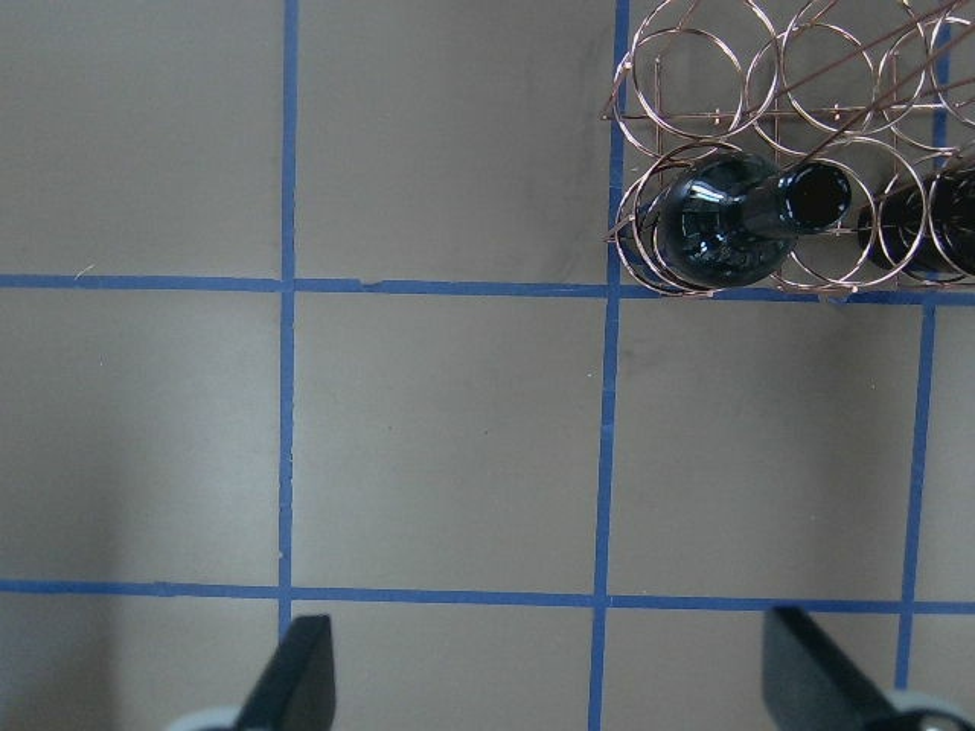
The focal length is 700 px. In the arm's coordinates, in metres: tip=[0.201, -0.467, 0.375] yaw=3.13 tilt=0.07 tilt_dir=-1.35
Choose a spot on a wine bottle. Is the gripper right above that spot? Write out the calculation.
Wine bottle: at (952, 183)
Going straight down, the gripper lands at: (517, 431)
Offset right in the image ≈ 0.249 m
Offset up in the image ≈ 0.154 m
Image right, in the arm's axes = (cos(yaw), sin(yaw)) = (cos(3.13), sin(3.13)) = (-1.000, 0.012)
Image up, in the arm's axes = (-sin(yaw), cos(yaw)) = (-0.012, -1.000)
Move = offset right × image right + offset up × image up = 0.249 × (-1.000, 0.012) + 0.154 × (-0.012, -1.000) = (-0.251, -0.151) m
New position = tip + move = (0.201, -0.467) + (-0.251, -0.151) = (-0.050, -0.618) m
Length of the move = √((-0.251)² + (-0.151)²) = 0.293 m
Lined up (within 0.02 m)? 0.293 ≥ 0.02, so no
